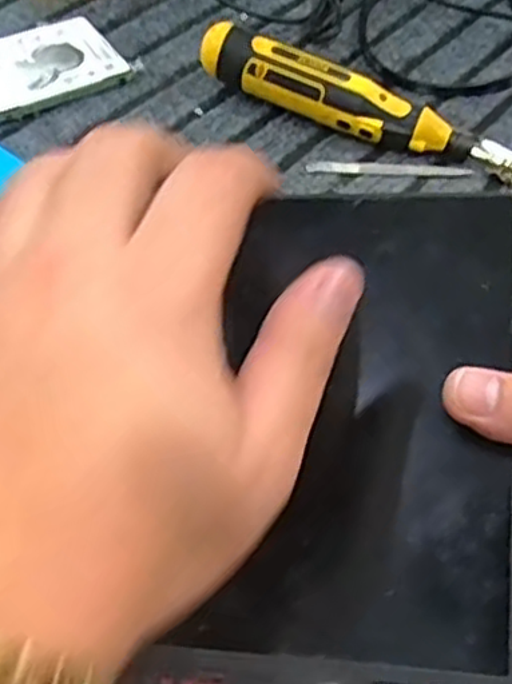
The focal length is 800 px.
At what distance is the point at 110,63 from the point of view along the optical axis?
1.768 feet

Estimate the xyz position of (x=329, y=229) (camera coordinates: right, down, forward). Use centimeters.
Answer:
(2.9, -4.4, 32.2)

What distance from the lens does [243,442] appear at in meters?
0.19

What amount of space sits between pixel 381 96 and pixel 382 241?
0.699 feet

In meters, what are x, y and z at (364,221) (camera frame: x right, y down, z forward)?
(0.043, -0.048, 0.320)

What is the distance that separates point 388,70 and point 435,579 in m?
0.38

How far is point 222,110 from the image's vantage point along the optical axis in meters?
0.53

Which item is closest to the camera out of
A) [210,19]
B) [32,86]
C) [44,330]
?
[44,330]

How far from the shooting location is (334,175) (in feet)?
1.64

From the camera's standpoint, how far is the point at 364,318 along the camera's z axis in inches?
12.32

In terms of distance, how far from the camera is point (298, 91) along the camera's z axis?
0.50m

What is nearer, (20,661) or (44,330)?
(20,661)

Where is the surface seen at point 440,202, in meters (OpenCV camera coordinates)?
(0.072, -0.054, 0.314)

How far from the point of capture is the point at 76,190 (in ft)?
0.72

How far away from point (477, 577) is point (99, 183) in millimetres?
180

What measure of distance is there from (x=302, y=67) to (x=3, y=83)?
0.605ft

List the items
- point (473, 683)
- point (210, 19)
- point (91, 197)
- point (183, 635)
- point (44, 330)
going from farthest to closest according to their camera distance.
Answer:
point (210, 19)
point (183, 635)
point (473, 683)
point (91, 197)
point (44, 330)

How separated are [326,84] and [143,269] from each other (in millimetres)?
339

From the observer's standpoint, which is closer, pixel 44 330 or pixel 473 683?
pixel 44 330

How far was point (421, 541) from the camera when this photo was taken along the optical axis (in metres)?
0.28

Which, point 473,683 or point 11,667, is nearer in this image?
point 11,667

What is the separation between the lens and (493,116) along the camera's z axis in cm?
54.3

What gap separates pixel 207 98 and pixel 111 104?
0.06 m
